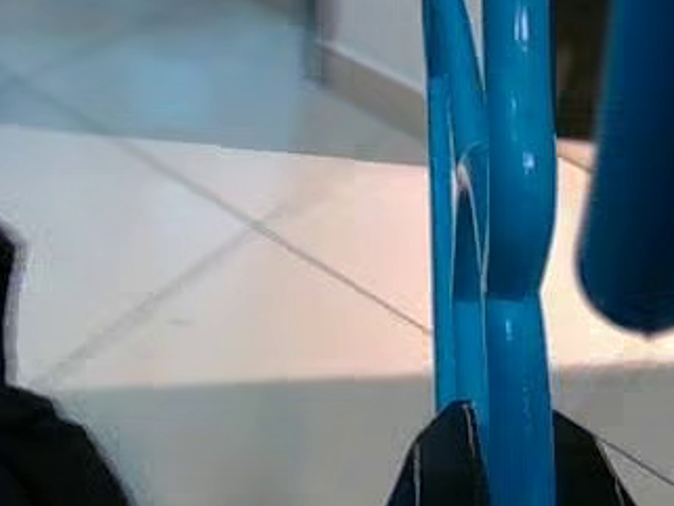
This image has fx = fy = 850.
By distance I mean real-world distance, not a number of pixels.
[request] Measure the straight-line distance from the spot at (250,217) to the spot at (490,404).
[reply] approx 45.6 in
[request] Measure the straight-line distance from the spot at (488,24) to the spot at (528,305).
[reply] approx 1.0 in
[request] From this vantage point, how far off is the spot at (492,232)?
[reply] Approximately 2.9 in.
